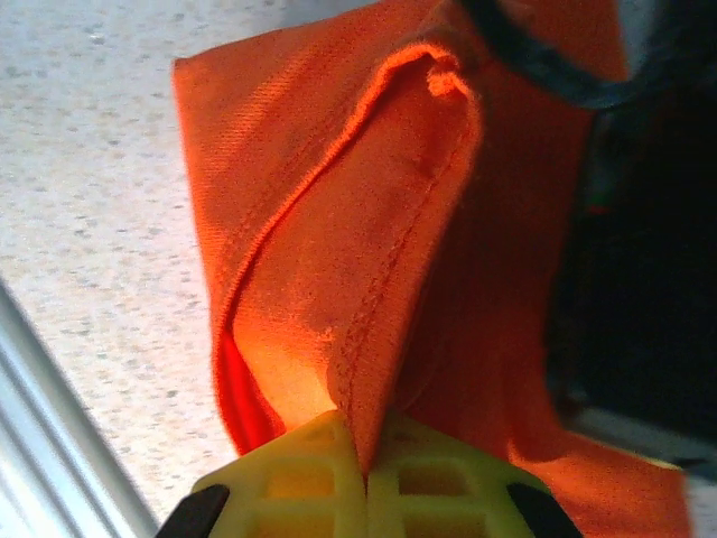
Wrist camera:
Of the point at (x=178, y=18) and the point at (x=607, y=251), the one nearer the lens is the point at (x=607, y=251).
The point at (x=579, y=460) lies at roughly 7.0 inches from the camera.
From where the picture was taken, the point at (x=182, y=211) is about 8.5 inches away.
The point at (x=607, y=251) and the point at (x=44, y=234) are 10.7 inches apart.
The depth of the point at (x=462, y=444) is 2.9 inches.
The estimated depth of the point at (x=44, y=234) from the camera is 9.5 inches.
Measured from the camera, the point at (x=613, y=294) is 3.2 inches away.
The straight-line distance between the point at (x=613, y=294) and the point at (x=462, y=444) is 1.5 inches.
